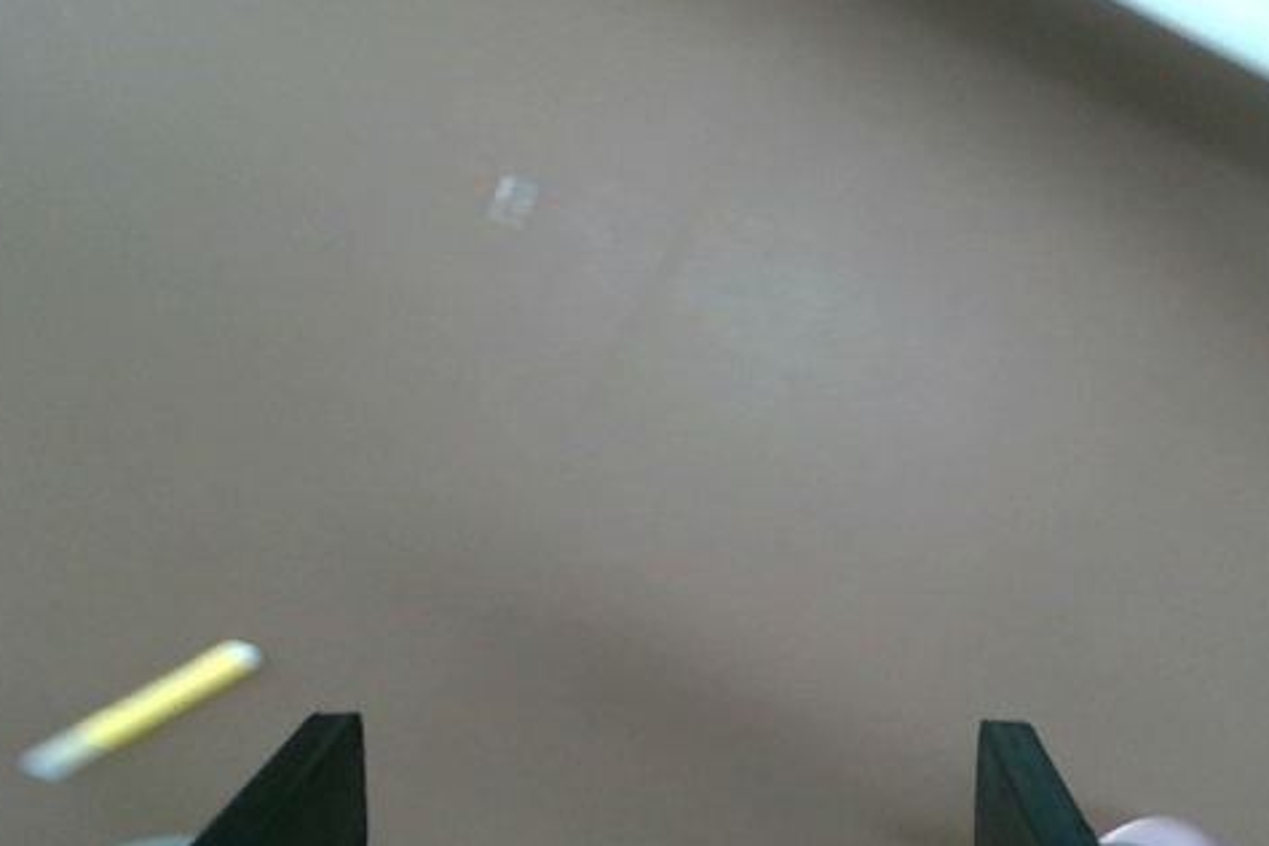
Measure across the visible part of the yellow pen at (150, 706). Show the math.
Physical span ~ 14.9 cm
Endpoints: (28, 774), (255, 648)
Apparent span = sqrt((255 - 28)**2 + (774 - 648)**2) = 260 px
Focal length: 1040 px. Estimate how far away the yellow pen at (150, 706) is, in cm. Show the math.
Distance from the camera = focal length * physical span / apparent span = 1040 * 14.9 / 260 = 59.6 cm
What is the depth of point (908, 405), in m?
0.598
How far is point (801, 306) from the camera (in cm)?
60.3
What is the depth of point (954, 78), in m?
0.613
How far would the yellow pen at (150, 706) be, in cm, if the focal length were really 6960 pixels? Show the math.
Distance from the camera = focal length * physical span / apparent span = 6960 * 14.9 / 260 = 398.9 cm
